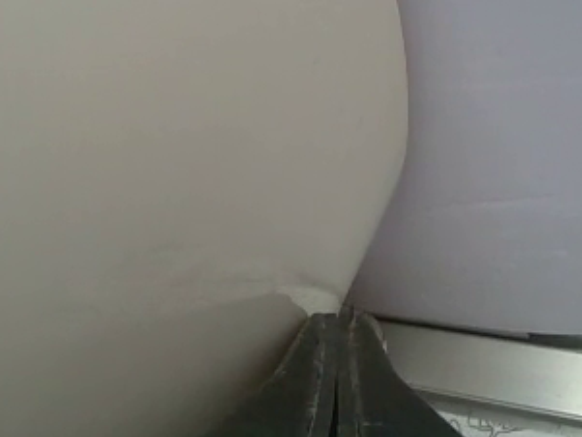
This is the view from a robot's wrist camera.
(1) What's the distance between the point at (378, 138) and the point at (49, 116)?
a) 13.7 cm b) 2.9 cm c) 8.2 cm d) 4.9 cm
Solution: c
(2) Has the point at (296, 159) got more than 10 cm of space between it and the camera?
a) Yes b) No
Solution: a
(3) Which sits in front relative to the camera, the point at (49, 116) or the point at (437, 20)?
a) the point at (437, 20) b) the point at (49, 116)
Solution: b
